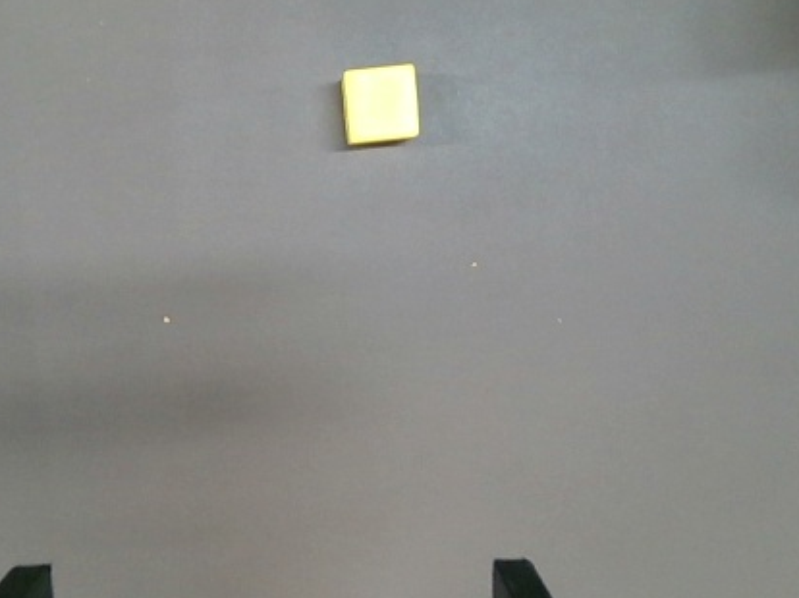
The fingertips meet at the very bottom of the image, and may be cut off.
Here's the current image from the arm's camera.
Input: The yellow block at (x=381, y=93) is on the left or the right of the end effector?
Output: Right, judging by the image.
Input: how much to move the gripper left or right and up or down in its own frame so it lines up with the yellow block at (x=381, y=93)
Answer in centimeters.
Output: It's 5.4 cm to the right and 16.3 cm up in the gripper's frame.
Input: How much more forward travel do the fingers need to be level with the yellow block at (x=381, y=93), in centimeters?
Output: 37.2 cm along the approach axis.
